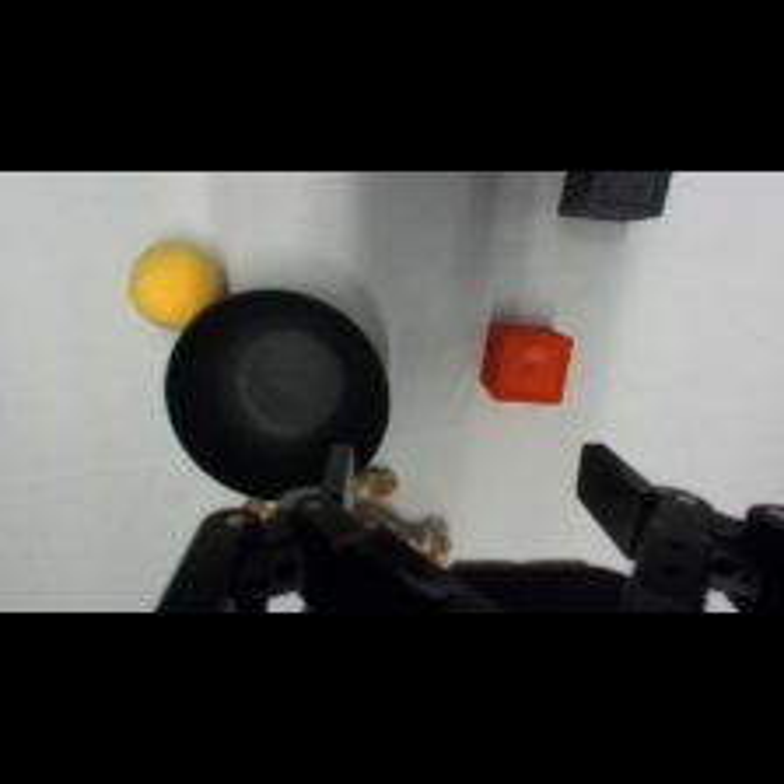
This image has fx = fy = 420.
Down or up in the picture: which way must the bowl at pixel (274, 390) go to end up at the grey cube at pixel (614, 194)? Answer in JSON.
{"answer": "up"}
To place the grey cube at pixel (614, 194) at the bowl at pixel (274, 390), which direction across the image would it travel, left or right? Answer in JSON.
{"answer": "left"}
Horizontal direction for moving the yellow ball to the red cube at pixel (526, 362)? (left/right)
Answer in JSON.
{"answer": "right"}
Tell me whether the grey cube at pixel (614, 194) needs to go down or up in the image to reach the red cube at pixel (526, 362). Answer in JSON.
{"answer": "down"}
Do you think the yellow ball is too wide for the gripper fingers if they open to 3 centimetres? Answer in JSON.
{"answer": true}
